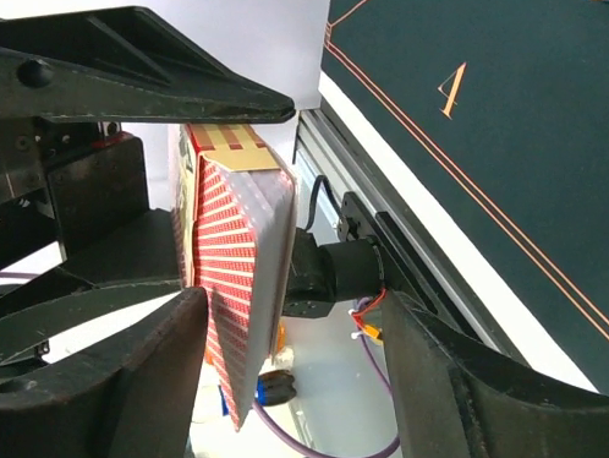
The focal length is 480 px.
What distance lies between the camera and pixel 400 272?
468mm

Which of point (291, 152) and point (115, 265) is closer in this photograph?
point (115, 265)

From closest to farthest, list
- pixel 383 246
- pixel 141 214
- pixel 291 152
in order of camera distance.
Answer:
1. pixel 141 214
2. pixel 383 246
3. pixel 291 152

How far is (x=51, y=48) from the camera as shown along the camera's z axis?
0.540ft

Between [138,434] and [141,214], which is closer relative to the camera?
[138,434]

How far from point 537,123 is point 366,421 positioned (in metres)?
0.447

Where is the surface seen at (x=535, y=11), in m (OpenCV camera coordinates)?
(0.141, -0.133, 0.294)

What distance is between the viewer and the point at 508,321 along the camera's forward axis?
34.7cm

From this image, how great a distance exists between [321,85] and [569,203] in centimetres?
41.3

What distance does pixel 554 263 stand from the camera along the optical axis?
0.985 feet

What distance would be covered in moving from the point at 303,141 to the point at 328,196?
127 millimetres

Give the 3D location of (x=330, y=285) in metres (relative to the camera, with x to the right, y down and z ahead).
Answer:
(0.026, 0.057, 0.478)

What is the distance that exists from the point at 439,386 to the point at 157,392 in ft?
0.185

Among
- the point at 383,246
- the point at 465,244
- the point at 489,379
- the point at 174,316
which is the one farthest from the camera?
the point at 383,246

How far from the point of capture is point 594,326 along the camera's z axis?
277mm

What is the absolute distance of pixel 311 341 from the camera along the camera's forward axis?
79.8 centimetres

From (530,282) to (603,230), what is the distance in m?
0.068

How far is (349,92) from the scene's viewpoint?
21.94 inches

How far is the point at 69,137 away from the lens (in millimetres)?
185

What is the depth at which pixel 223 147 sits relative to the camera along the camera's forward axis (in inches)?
5.64

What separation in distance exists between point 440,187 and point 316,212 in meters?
0.310

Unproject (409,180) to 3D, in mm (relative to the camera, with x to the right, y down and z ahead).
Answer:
(99, -46, 456)

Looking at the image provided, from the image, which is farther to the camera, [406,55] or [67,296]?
[406,55]
